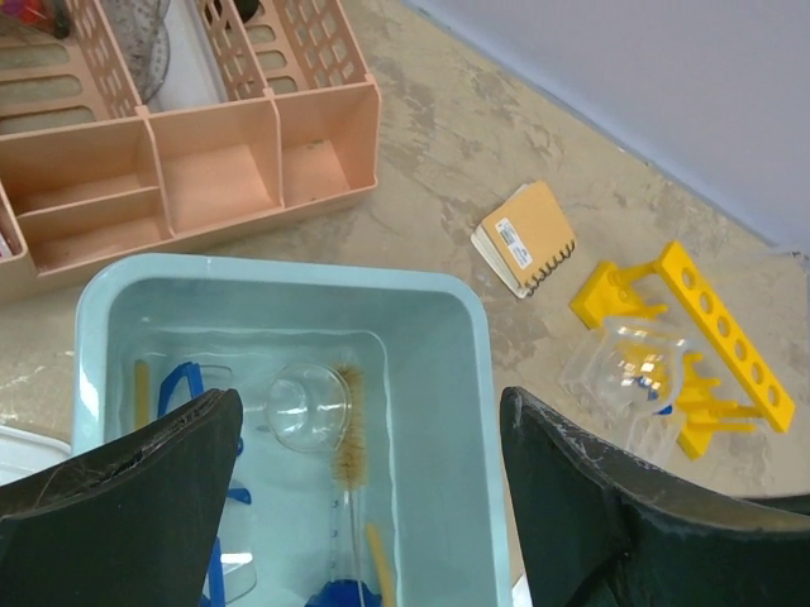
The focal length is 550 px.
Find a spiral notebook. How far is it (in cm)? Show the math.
Pixel: (524, 237)
Edges: (501, 205), (555, 268)
Size in the image = √((555 - 501)² + (268 - 205)²) = 83 px
True size ≈ 8.4 cm
Depth = focal length × true size / size in the image = 550 × 8.4 / 83 = 55.7 cm
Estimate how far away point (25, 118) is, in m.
0.358
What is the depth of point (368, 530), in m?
0.397
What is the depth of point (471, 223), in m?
0.524
